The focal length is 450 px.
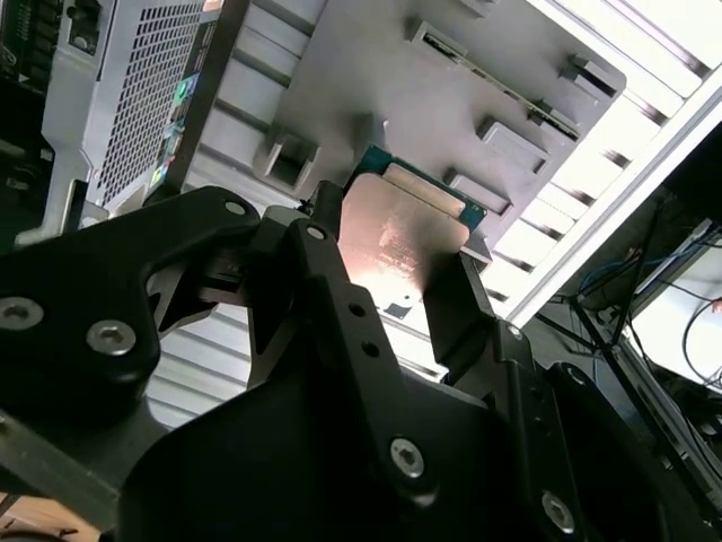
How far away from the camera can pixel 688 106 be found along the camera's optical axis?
1.120 feet

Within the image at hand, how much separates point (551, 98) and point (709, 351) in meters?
1.510

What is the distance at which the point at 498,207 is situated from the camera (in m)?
0.372

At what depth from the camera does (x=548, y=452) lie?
0.077 meters

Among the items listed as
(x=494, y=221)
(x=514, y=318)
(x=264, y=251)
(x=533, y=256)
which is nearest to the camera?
(x=264, y=251)

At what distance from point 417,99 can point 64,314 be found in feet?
1.032

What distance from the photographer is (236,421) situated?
63mm

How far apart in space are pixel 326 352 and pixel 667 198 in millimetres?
1504

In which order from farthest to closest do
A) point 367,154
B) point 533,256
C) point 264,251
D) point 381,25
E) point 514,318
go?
point 514,318 → point 533,256 → point 381,25 → point 367,154 → point 264,251

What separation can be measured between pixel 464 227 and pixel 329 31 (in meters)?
0.232

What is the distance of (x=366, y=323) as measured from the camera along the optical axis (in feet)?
0.275

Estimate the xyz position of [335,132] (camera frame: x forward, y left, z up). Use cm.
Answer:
(34.9, 1.8, 10.6)

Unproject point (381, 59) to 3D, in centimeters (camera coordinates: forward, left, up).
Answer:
(32.0, -1.6, 15.0)

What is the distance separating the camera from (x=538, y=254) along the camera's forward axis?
41.5 centimetres

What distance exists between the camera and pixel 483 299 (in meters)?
0.133

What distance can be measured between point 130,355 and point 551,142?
0.359 meters

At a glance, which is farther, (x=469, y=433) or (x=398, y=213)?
(x=398, y=213)

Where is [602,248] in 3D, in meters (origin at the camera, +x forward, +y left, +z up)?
(1.380, -0.757, 0.061)

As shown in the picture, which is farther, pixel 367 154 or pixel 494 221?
pixel 494 221

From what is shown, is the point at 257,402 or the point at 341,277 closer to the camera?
the point at 257,402

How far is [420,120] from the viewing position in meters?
0.343

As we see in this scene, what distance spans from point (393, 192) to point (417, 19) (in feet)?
0.740

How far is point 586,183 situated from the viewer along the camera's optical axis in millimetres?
377
